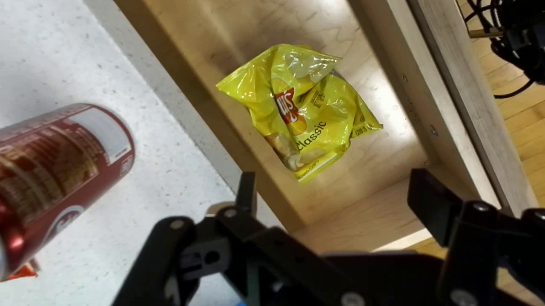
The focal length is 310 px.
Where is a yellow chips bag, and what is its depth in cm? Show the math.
Location: (309, 111)
Endpoints: (263, 52), (338, 157)
Apparent span = sqrt((338 - 263)^2 + (157 - 52)^2) = 129 px
Real span ≈ 13.0 cm
Distance from the camera = focal length * real span / apparent span = 310 * 13.0 / 129 = 31.2 cm
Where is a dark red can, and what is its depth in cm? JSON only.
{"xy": [67, 150], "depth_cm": 15.2}
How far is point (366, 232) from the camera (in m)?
0.333
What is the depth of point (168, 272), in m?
0.086
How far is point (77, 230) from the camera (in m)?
0.241
